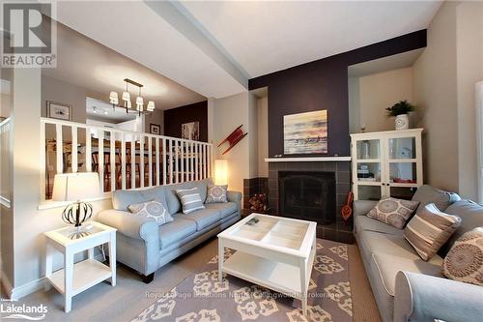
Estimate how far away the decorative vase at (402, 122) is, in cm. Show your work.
Opposite edges: (402, 114), (402, 129)
Actual size ≈ 23.0 cm
Size in pixels = 129 - 114 = 15 px
Focal length ≈ 180 px
Depth = focal length * actual size / size in pixels = 180 * 23.0 / 15 = 276.0 cm
